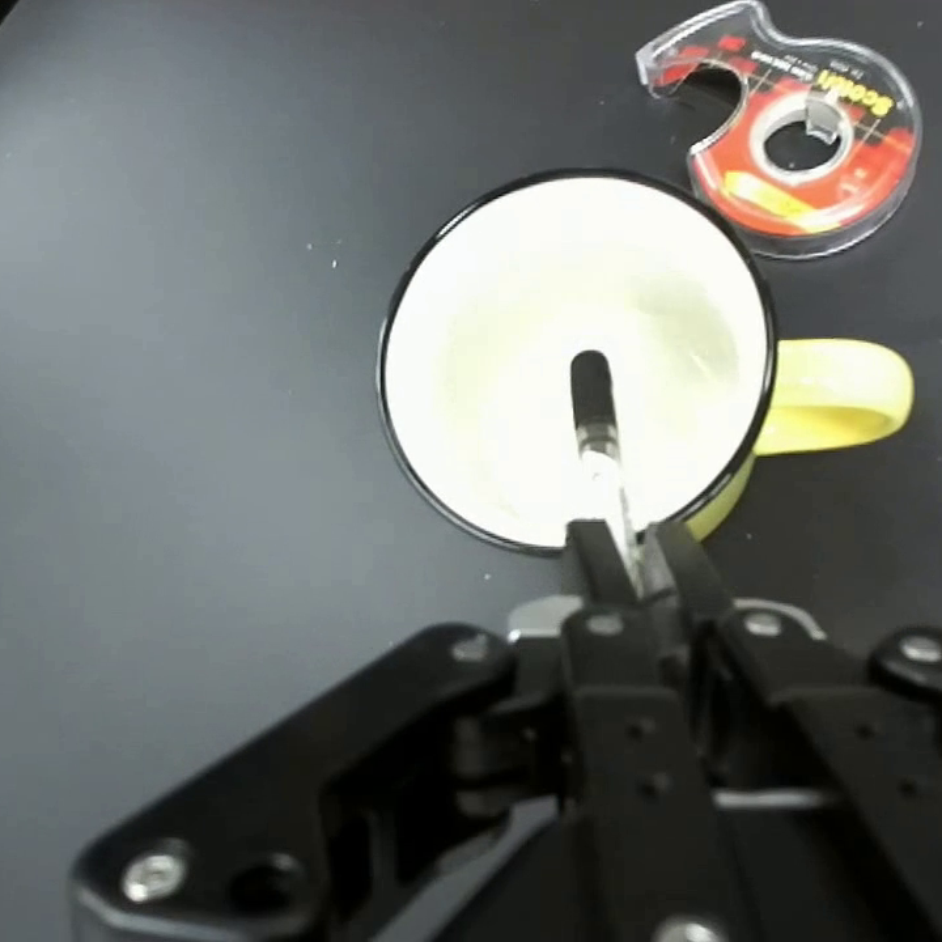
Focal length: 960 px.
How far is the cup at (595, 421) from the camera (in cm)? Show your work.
Real size ~ 8.0 cm
Endpoints: (501, 544), (738, 238)
Apparent size = sqrt((738 - 501)**2 + (544 - 238)**2) = 387 px
Distance from the camera = focal length * real size / apparent size = 960 * 8.0 / 387 = 19.8 cm
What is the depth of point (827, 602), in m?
0.281
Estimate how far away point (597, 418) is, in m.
0.197
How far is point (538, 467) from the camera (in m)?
0.209
